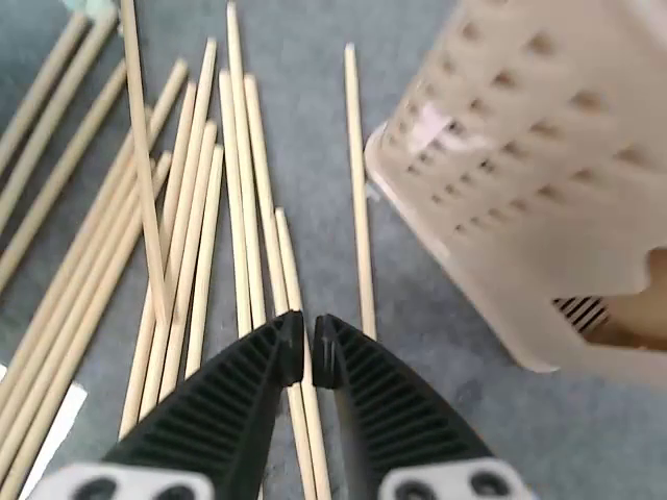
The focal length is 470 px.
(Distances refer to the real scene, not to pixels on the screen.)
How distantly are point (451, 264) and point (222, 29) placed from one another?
0.513ft

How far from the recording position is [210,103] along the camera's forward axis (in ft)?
0.723

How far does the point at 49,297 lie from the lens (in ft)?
0.629

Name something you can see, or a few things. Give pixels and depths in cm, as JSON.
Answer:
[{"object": "basket wall", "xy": [542, 156], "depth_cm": 12.4}]

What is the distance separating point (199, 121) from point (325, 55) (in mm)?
71

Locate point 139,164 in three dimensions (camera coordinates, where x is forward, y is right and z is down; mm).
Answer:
(204, -89, -37)

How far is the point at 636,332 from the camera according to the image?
0.151 meters

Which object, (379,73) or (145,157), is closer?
(145,157)

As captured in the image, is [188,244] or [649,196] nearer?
[649,196]

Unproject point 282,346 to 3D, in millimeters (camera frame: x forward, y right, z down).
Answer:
(115, -15, 24)

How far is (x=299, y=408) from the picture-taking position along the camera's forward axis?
0.204 m

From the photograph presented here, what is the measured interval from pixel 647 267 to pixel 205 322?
16.4 centimetres

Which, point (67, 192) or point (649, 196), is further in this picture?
point (67, 192)

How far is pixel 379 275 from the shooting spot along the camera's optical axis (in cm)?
22.1

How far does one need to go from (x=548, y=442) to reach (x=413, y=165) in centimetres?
14.6

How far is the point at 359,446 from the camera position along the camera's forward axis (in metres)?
0.086

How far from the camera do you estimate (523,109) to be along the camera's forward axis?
11.9 centimetres

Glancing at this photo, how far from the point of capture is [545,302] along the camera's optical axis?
17.2 centimetres
